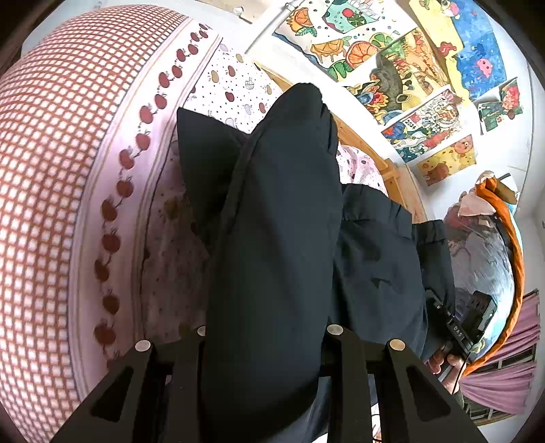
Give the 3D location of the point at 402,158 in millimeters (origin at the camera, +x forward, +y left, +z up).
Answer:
(762, -599, 352)

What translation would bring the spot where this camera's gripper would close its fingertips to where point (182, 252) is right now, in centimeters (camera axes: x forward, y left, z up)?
(5.1, 8.0, 2.0)

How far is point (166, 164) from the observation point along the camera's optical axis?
7.15 inches

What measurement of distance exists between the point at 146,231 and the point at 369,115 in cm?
76.5

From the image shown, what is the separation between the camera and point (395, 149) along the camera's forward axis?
723 millimetres

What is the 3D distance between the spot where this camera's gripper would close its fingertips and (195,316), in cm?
8.7

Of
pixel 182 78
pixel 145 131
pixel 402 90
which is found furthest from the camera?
pixel 402 90

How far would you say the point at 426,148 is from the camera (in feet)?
2.227

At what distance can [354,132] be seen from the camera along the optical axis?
0.616 meters

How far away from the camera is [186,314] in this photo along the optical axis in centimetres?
16.7

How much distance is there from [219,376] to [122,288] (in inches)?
5.03

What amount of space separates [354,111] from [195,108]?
60.3 centimetres

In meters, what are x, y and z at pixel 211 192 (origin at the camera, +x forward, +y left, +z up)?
(0.152, 0.044, 0.033)

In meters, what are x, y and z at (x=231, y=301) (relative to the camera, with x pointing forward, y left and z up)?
(0.072, 0.013, -0.023)

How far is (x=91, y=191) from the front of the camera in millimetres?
115

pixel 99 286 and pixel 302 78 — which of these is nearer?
pixel 99 286

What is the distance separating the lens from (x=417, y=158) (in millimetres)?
742

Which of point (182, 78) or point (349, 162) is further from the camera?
point (349, 162)

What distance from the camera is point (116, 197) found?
0.137m

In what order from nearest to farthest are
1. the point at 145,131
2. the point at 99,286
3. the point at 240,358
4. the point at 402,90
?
1. the point at 240,358
2. the point at 99,286
3. the point at 145,131
4. the point at 402,90

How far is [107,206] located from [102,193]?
12 millimetres

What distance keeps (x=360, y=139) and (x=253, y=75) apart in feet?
1.623

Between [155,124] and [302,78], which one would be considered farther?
[302,78]

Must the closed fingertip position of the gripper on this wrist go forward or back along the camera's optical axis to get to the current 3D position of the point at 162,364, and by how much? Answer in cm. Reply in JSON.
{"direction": "back", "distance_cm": 7.0}

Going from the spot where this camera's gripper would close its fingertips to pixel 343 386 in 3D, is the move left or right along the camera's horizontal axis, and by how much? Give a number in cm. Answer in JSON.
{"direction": "right", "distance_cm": 2.3}

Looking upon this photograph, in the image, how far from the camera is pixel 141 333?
140 millimetres

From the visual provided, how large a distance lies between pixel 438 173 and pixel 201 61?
115.5cm
